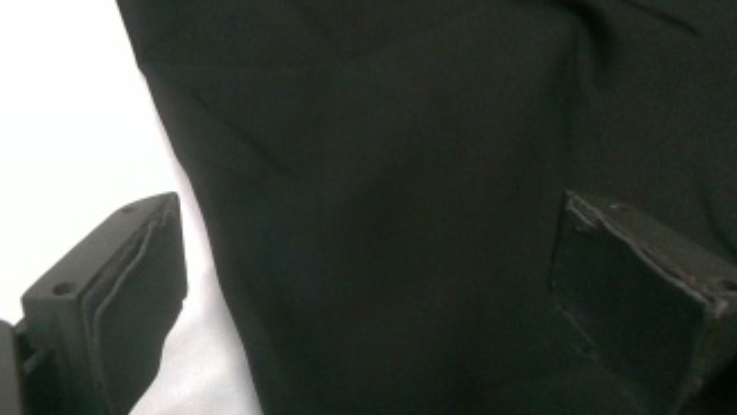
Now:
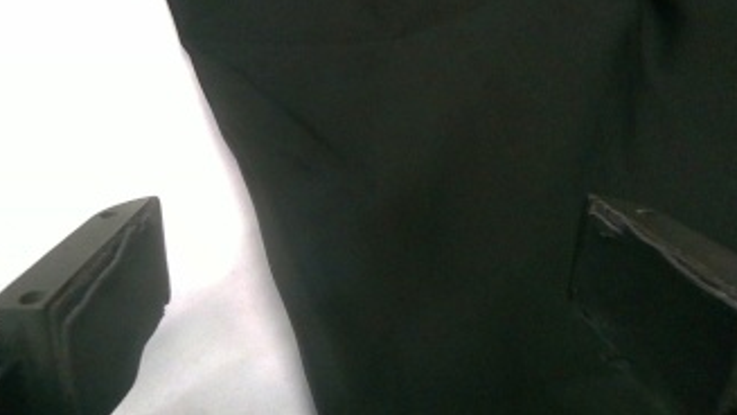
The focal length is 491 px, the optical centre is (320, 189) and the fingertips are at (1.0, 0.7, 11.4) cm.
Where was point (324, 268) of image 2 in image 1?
[272, 281]
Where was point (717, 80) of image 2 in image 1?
[645, 98]
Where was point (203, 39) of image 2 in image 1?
[160, 62]
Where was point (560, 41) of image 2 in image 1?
[500, 63]
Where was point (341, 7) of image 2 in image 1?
[294, 30]
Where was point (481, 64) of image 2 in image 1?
[426, 84]
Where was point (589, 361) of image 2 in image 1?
[537, 362]
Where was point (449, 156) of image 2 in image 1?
[395, 173]
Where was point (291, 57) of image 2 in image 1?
[245, 79]
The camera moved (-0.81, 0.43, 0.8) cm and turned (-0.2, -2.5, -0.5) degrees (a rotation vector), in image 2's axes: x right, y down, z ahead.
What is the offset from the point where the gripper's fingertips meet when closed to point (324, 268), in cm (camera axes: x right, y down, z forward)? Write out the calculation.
Match in image 1: (272, 281)
Lens distortion: small
Without the rotation = (272, 281) rotated by (0.2, 2.5, 0.5) degrees = (293, 279)
Disparity in x = 293 - 324 = -31 px
Pixels from centre = 293 - 320 = -27 px
Depth = (focal length * move right - pixels from centre * move ahead) / disparity = (491 * (-0.81) - (-27) * 0.8) / (-31) = (-397.71 - (-21.6)) / (-31) = -376.11 / (-31) = 12.1 cm
Right of the camera = (x - centre x) * depth / focal length = (324 - 320) * 12.1 / 491 = 0.1 cm
Down from the camera = (y - centre y) * depth / focal length = (268 - 189) * 12.1 / 491 = 1.9 cm
Offset = (right, down, depth) - fingertips = (0.1, 1.9, 12.1) - (1.0, 0.7, 11.4) = (-0.9, 1.2, 0.7) cm
Between the fingers? maybe
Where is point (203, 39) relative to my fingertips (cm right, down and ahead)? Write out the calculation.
Match in image 1: (160, 62)
Lens distortion: small
Without the rotation = (160, 62) rotated by (0.2, 2.5, 0.5) degrees = (184, 61)
Disparity in y = 61 - 39 = 22 px
Pixels from centre = 61 - 189 = -128 px
Depth = (focal length * move down - pixels from centre * move ahead) / disparity = (491 * 0.43 - (-128) * 0.8) / 22 = (211.13 - (-102.4)) / 22 = 313.53 / 22 = 14.3 cm
Right of the camera = (x - centre x) * depth / focal length = (203 - 320) * 14.3 / 491 = -3.4 cm
Down from the camera = (y - centre y) * depth / focal length = (39 - 189) * 14.3 / 491 = -4.4 cm
Offset = (right, down, depth) - fingertips = (-3.4, -4.4, 14.3) - (1.0, 0.7, 11.4) = (-4.4, -5.1, 2.9) cm
Between the fingers? no
